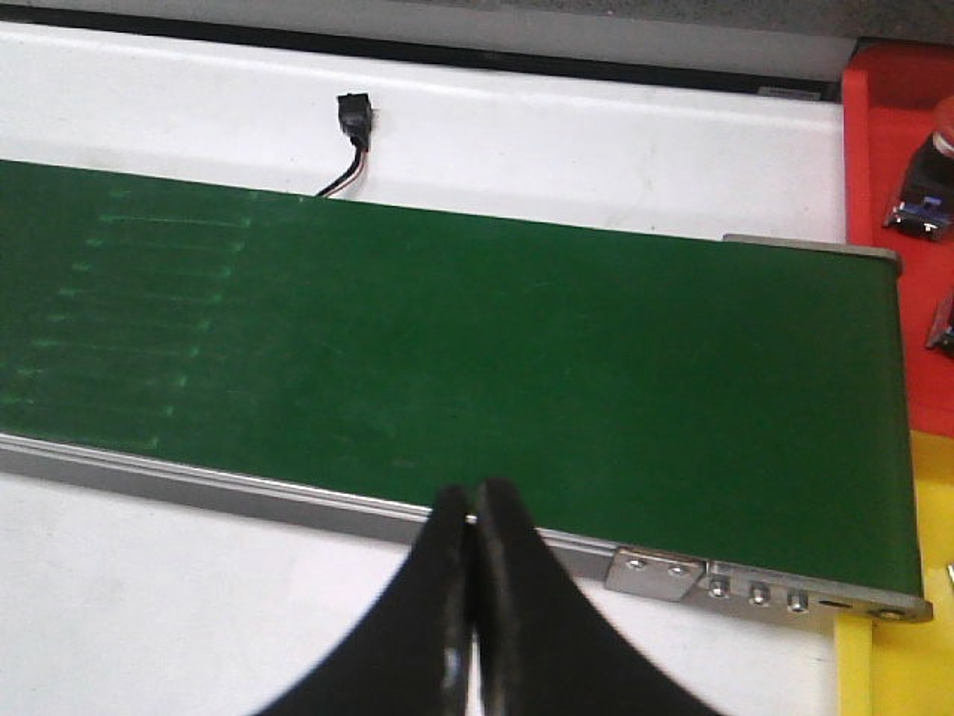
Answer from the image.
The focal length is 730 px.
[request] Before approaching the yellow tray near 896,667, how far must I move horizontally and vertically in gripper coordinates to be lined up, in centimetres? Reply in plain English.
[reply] The alignment correction needed for the yellow tray near 896,667 in the gripper's frame is 17.7 centimeters right and 17.1 centimeters down.
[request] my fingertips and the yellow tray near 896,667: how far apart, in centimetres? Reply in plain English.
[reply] Right now, the yellow tray near 896,667 is 28.8 centimeters from the gripper tips.
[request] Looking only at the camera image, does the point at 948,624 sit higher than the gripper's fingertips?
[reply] No.
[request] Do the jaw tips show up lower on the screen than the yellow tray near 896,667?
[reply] No.
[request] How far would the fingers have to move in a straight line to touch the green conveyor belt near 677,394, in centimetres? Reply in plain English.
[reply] From the end effector fingertips to the green conveyor belt near 677,394 it is 21.0 centimeters.
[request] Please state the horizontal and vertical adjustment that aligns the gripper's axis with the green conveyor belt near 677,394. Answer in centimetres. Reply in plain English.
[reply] The sideways and vertical offset from the gripper's axis to the green conveyor belt near 677,394 is 8.2 centimeters right and 5.9 centimeters down.
